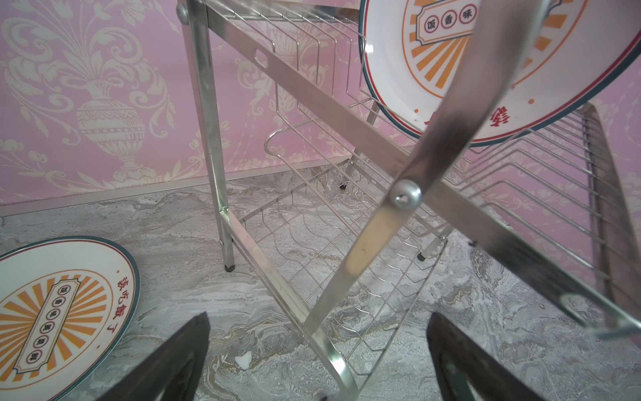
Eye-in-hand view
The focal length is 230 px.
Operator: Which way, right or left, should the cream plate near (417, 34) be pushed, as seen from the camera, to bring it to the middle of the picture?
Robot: Left
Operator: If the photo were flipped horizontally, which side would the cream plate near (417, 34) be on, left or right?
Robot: Left
